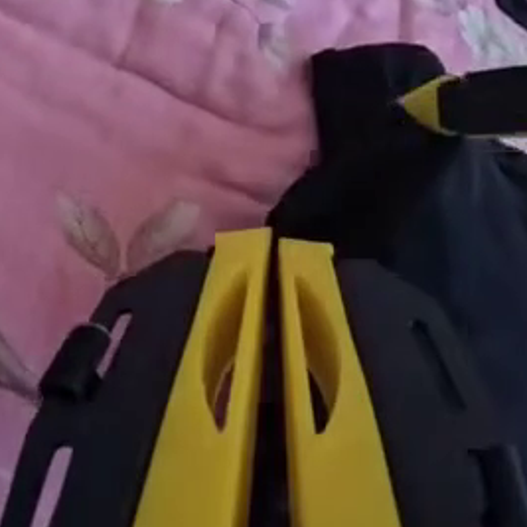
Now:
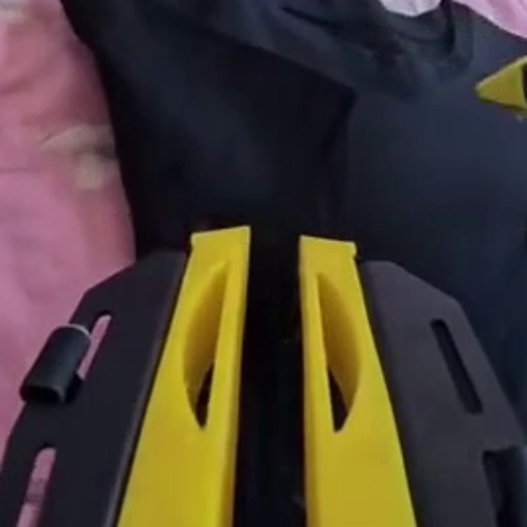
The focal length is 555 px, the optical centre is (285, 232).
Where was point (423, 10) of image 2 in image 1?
out of view
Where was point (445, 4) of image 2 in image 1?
out of view
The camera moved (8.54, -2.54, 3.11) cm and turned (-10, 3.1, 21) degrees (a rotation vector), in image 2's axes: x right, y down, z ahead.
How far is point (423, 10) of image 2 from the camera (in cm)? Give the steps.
Match in image 1: out of view, so can't triangulate
Depth by eye ≈ 46.0 cm
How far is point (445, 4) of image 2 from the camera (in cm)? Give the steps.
Match in image 1: out of view, so can't triangulate
Depth by eye ≈ 46.9 cm
